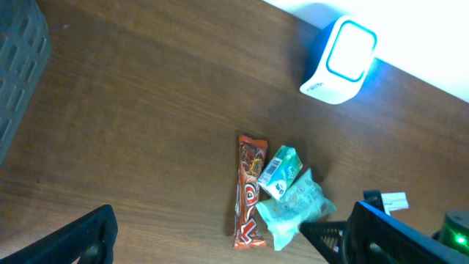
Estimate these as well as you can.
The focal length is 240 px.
Query: What distance is the green packet near <279, 174> from the robot's fingertips?
Result: 11.5 inches.
Query: How far away along the pointing direction is the teal packet near <302, 206> from the gripper fingertips?
Result: 8.7 inches.
Query: Is the teal packet near <302, 206> left or right of the gripper, and by how much?
Result: Right by 4.2 inches.
